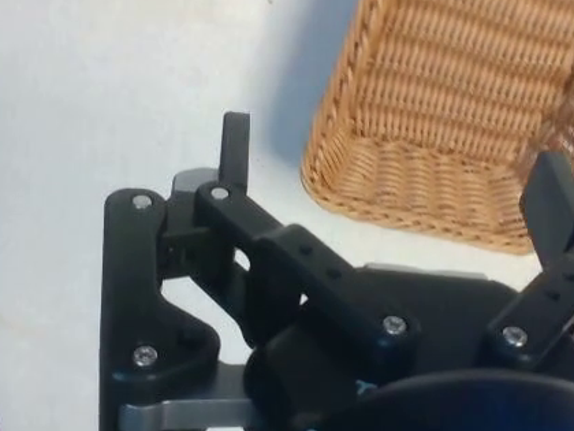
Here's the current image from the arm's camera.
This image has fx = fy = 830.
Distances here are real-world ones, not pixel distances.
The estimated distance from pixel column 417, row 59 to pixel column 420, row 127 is 51 millimetres.
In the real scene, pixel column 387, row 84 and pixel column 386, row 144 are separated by 46 millimetres, point to point.
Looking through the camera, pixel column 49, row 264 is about 644 millimetres away.
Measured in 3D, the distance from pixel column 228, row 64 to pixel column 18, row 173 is 171 millimetres.
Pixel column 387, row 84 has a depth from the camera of 550 millimetres.
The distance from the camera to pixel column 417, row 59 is 541 millimetres.
